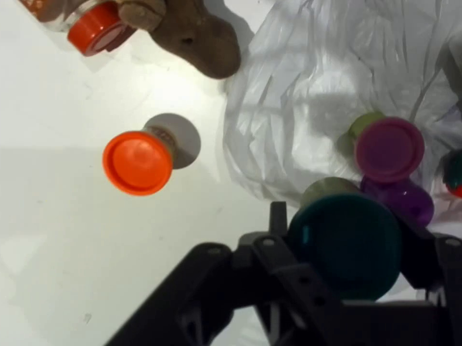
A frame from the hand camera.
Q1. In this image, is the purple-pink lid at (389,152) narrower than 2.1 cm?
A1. no

